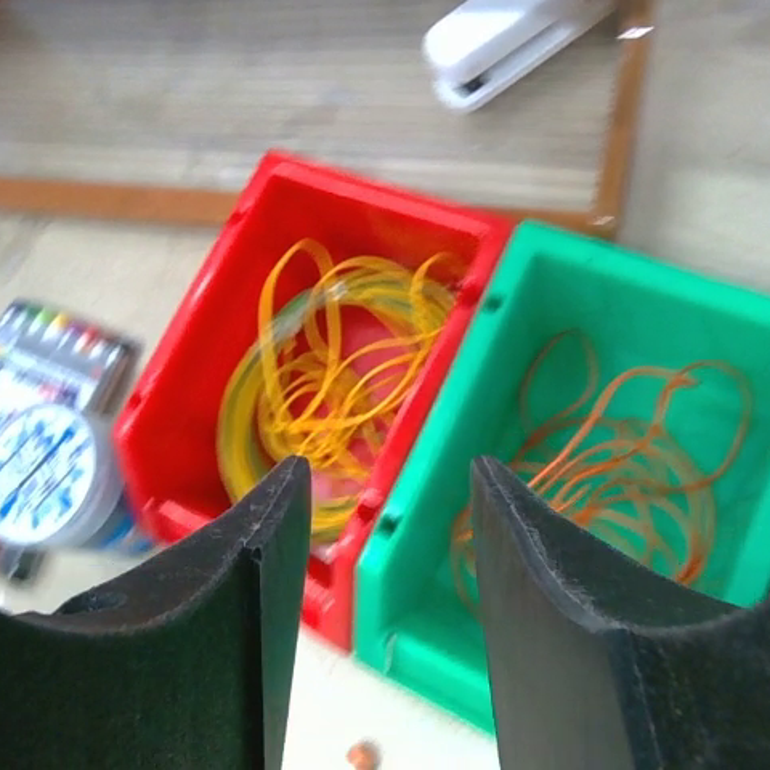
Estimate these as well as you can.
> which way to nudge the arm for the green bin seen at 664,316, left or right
right
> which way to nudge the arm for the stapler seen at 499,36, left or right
right
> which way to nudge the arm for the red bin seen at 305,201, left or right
left
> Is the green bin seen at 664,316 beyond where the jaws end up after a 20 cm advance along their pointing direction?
No.
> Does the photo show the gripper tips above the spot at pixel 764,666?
Yes.
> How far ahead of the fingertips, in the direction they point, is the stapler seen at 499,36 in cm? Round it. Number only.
25
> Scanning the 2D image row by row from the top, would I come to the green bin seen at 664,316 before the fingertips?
Yes.
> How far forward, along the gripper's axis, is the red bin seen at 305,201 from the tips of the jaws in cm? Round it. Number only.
18
